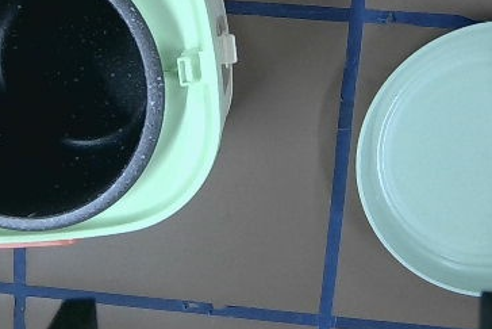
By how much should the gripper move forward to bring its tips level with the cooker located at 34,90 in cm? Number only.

24.2

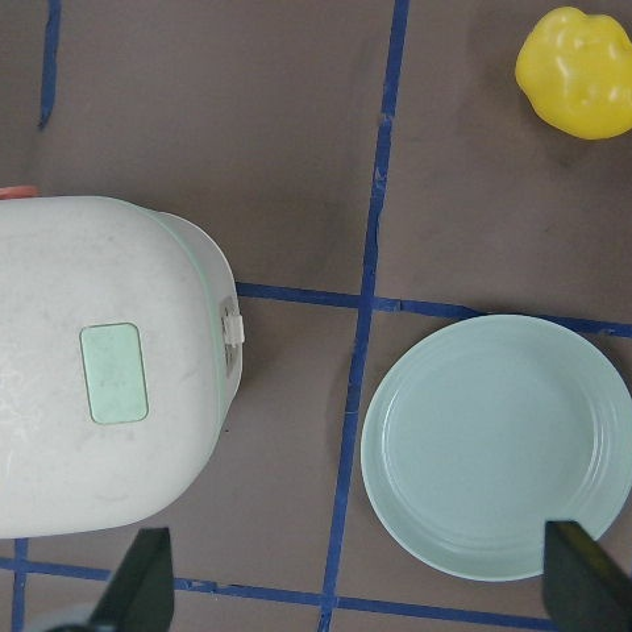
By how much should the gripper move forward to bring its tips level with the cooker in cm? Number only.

11.3

